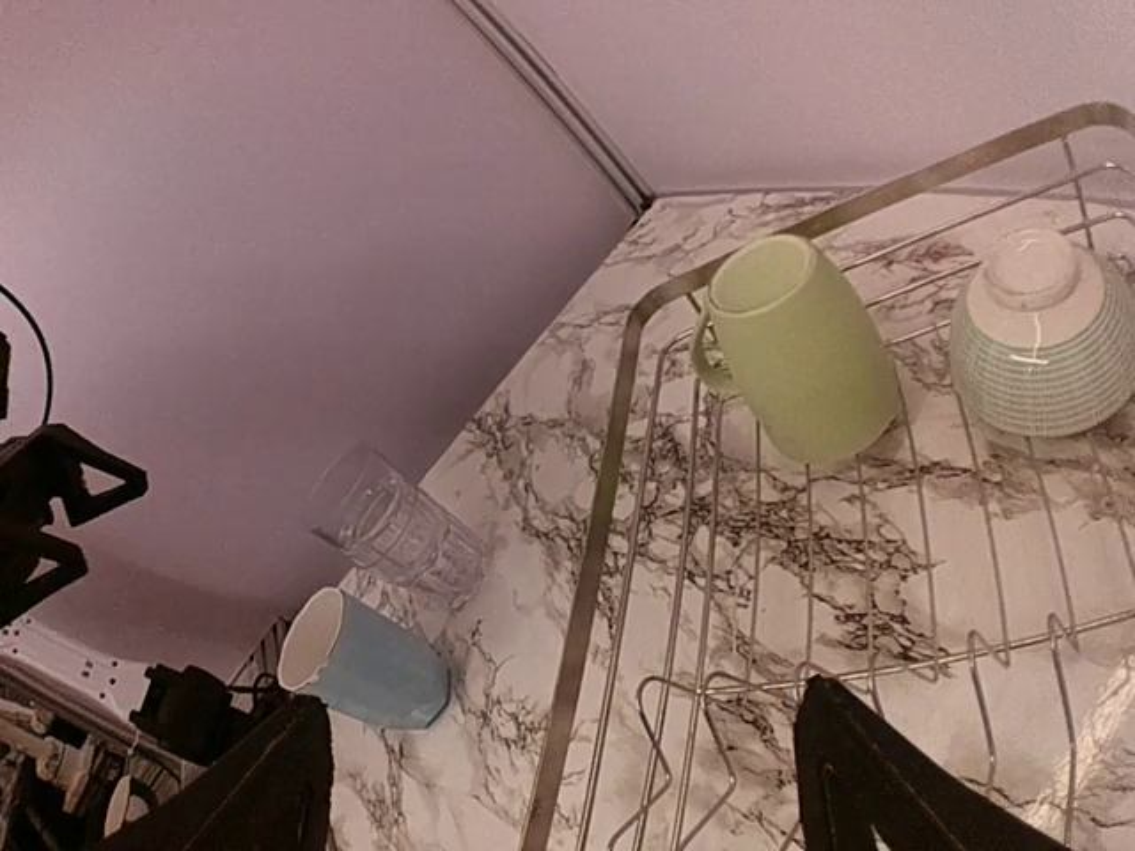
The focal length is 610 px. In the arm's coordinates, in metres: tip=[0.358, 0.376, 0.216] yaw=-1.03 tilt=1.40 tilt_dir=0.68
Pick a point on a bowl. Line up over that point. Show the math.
Bowl: at (1041, 328)
Going straight down, the gripper lands at: (865, 836)
Gap right in the image ~ 0.165 m
Gap up in the image ~ 0.141 m
Image right, in the arm's axes = (cos(yaw), sin(yaw)) = (cos(-1.03), sin(-1.03)) = (0.515, -0.857)
Image up, in the arm's axes = (-sin(yaw), cos(yaw)) = (0.857, 0.515)
Move = gap right * image right + gap up * image up = 0.165 * (0.515, -0.857) + 0.141 * (0.857, 0.515) = (0.206, -0.069) m
Target = tip + move = (0.358, 0.376) + (0.206, -0.069) = (0.564, 0.307) m
Length of the move = sqrt(0.206**2 + (-0.069)**2) = 0.217 m
Lined up before the move (within 0.02 m)? 0.217 >= 0.02, so no
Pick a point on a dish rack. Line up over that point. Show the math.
Dish rack: at (951, 527)
Going straight down, the gripper lands at: (865, 836)
Gap right in the image ~ 0.089 m
Gap up in the image ~ 0.124 m
Image right, in the arm's axes = (cos(yaw), sin(yaw)) = (cos(-1.03), sin(-1.03)) = (0.515, -0.857)
Image up, in the arm's axes = (-sin(yaw), cos(yaw)) = (0.857, 0.515)
Move = gap right * image right + gap up * image up = 0.089 * (0.515, -0.857) + 0.124 * (0.857, 0.515) = (0.152, -0.012) m
Target = tip + move = (0.358, 0.376) + (0.152, -0.012) = (0.510, 0.364) m
Length of the move = sqrt(0.152**2 + (-0.012)**2) = 0.152 m
Lined up before the move (within 0.02 m)? 0.152 >= 0.02, so no
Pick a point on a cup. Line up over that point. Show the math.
Cup: at (809, 367)
Going straight down, the gripper lands at: (865, 836)
Gap right in the image ~ 0.062 m (as if seen from straight overhead; perspective puts the point's pixel left of the landing spot)
Gap up in the image ~ 0.177 m
Image right, in the arm's axes = (cos(yaw), sin(yaw)) = (cos(-1.03), sin(-1.03)) = (0.515, -0.857)
Image up, in the arm's axes = (-sin(yaw), cos(yaw)) = (0.857, 0.515)
Move = gap right * image right + gap up * image up = 0.062 * (0.515, -0.857) + 0.177 * (0.857, 0.515) = (0.184, 0.038) m
Target = tip + move = (0.358, 0.376) + (0.184, 0.038) = (0.542, 0.414) m
Length of the move = sqrt(0.184**2 + 0.038**2) = 0.188 m
Lined up before the move (within 0.02 m)? 0.188 >= 0.02, so no
